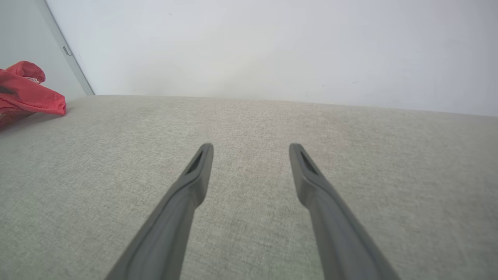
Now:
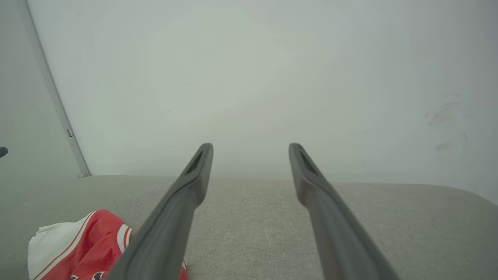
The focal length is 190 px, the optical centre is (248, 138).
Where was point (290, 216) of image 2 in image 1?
[341, 144]
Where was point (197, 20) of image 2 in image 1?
out of view
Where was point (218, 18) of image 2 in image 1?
out of view
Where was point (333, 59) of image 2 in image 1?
out of view
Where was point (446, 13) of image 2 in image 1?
out of view
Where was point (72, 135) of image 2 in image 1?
[71, 54]
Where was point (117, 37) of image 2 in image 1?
out of view
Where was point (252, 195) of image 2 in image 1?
[279, 115]
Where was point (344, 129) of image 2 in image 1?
[421, 36]
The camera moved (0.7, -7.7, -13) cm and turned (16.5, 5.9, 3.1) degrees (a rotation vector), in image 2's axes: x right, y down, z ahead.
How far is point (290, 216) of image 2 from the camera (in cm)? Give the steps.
Match in image 1: (341, 144)
Lens distortion: small
Corrected for the turn = (341, 144) rotated by (-16.5, -5.9, -3.1) degrees = (323, 195)
Disparity in x = 323 - 290 = 33 px
Pixels from centre = 323 - 248 = 75 px
Depth = (focal length * move right - pixels from centre * move ahead) / disparity = (190 * 0.7 - 75 * (-13)) / 33 = (133 - (-975)) / 33 = 1108 / 33 = 33.6 cm
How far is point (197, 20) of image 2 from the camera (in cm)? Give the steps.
Match in image 1: out of view, so can't triangulate
Estimated depth ≈ 56.8 cm
